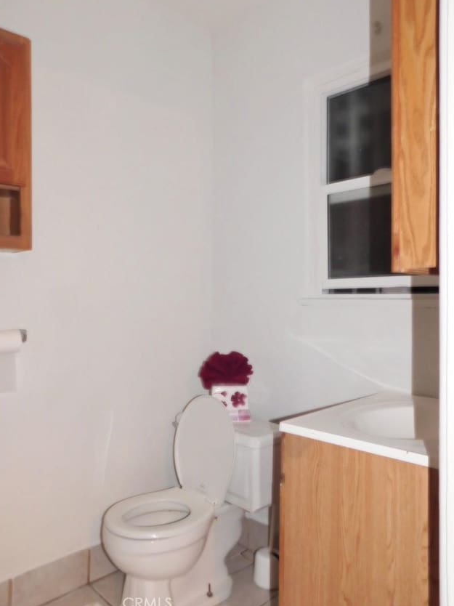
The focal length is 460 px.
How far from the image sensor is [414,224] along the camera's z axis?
98 cm

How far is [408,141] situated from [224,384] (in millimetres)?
1487

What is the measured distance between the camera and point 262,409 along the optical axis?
2.29 metres

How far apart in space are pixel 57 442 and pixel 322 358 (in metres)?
1.18

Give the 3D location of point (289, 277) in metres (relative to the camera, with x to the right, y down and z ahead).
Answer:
(0.29, -0.12, 2.17)

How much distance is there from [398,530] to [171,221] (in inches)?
68.1

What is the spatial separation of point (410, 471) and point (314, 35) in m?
1.88

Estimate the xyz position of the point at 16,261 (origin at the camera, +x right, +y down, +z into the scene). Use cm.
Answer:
(-83, -16, 181)

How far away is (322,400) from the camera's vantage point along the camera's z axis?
2.04m

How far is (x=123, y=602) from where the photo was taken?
1.77 m

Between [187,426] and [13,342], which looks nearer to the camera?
[13,342]

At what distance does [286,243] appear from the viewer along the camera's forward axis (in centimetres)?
219

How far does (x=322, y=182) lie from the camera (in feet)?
6.95

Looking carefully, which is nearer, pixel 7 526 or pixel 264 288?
pixel 7 526

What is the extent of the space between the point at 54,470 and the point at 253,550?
1057mm

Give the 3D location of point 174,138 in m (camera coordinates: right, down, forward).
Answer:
(-0.27, -0.85, 2.38)

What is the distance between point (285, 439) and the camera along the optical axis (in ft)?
4.50

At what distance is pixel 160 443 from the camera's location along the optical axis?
229cm

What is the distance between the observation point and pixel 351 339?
6.32ft

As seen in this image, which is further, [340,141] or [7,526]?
[340,141]

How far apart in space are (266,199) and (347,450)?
1.39 m
